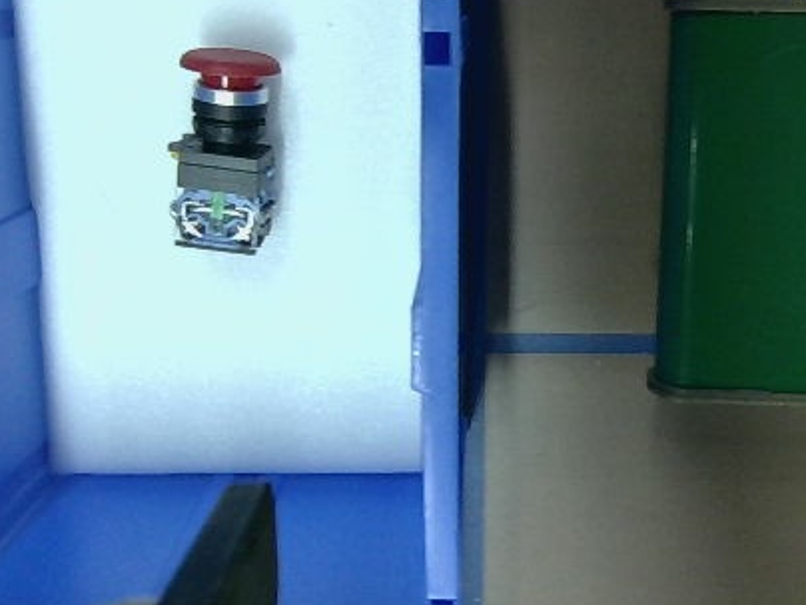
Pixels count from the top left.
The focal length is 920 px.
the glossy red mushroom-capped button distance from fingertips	0.241m
